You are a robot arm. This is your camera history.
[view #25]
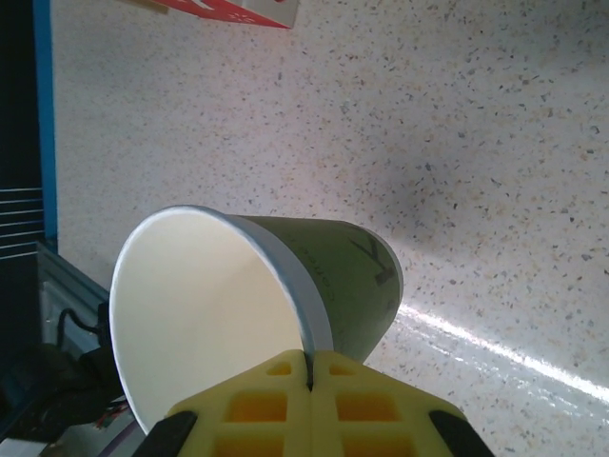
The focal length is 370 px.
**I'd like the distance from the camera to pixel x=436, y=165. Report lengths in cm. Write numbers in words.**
Twenty-three centimetres.

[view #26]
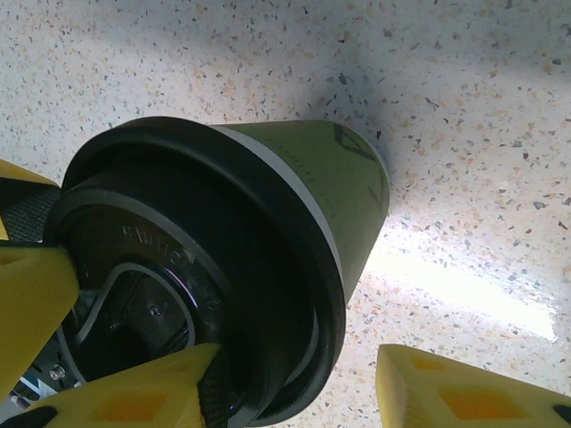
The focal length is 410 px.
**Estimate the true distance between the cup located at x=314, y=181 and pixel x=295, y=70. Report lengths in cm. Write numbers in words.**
Ten centimetres.

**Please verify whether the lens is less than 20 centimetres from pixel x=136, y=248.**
Yep.

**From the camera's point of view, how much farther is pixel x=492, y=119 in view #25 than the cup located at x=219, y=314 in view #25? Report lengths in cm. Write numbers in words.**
Five centimetres.

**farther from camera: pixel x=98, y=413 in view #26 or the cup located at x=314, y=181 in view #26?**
The cup located at x=314, y=181 in view #26.

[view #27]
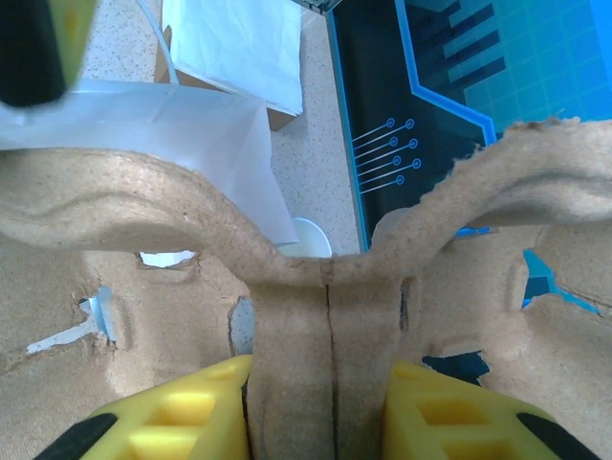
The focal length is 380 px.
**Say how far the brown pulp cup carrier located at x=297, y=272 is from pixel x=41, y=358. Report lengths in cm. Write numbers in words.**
Eight centimetres.

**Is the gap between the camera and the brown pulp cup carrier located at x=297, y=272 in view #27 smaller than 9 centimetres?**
Yep.

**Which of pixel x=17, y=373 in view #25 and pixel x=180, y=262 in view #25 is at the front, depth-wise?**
Pixel x=180, y=262 in view #25.

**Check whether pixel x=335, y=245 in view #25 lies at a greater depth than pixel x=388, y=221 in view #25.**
Nope.

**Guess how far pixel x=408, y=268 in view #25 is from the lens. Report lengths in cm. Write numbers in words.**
Twenty-five centimetres.

